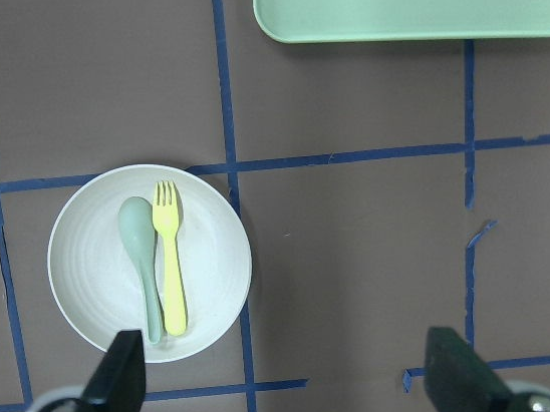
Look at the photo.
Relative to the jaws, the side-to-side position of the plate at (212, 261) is 6 centimetres left.
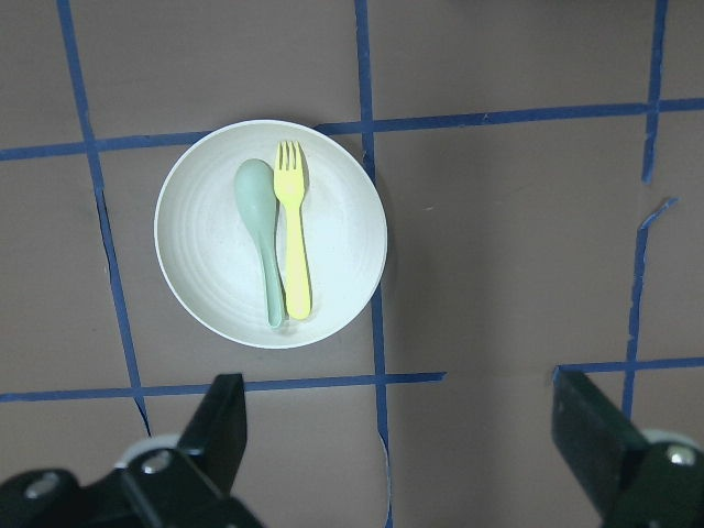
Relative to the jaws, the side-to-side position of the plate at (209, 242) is 15 centimetres left.
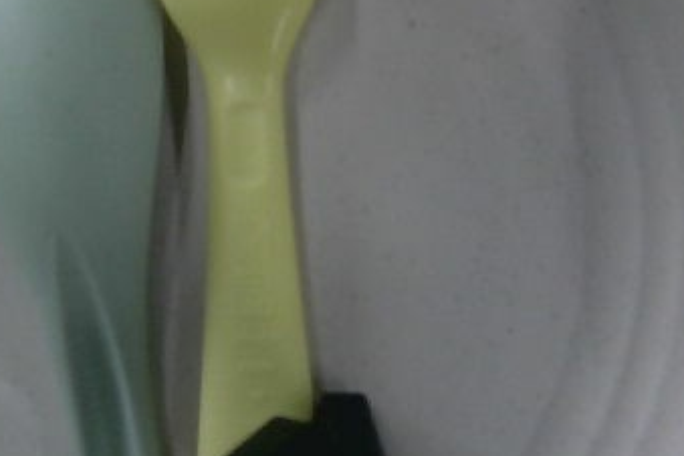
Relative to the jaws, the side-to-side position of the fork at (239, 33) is 1 centimetre left.
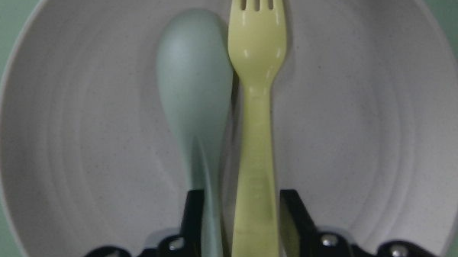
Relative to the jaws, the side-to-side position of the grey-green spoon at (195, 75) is 2 centimetres left.
